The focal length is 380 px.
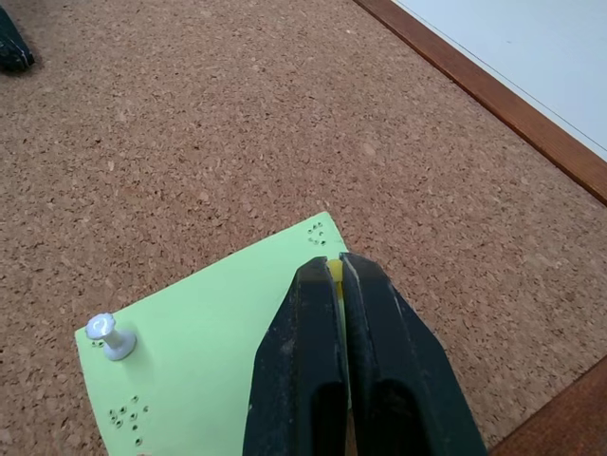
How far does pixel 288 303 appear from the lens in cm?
7.9

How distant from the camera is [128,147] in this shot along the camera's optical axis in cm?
13.4

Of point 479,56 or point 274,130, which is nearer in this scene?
point 274,130

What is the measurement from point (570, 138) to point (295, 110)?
4.46 inches

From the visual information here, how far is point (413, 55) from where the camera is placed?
182mm

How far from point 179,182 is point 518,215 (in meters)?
0.12

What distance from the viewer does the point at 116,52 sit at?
0.17m

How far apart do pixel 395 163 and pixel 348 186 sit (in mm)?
22

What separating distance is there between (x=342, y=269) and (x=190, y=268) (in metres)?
0.05

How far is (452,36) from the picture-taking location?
0.655 feet

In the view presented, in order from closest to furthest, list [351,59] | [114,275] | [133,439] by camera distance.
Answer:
[133,439], [114,275], [351,59]

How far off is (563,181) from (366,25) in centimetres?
12.3

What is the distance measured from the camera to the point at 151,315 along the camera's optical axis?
101 mm

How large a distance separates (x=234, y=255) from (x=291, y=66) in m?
0.10

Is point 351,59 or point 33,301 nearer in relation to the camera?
point 33,301

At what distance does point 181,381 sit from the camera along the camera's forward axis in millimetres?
92

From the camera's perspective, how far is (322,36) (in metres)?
0.18

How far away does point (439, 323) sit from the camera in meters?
0.11

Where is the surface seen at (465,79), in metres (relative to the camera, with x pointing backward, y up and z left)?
(-0.172, 0.069, -0.077)

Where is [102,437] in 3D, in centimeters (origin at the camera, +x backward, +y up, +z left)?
(-8.4, -4.7, 4.5)

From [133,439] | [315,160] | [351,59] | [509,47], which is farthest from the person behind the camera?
[509,47]

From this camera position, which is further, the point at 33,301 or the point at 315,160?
the point at 315,160

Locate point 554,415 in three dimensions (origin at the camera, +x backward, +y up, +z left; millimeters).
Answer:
(-91, -46, -63)
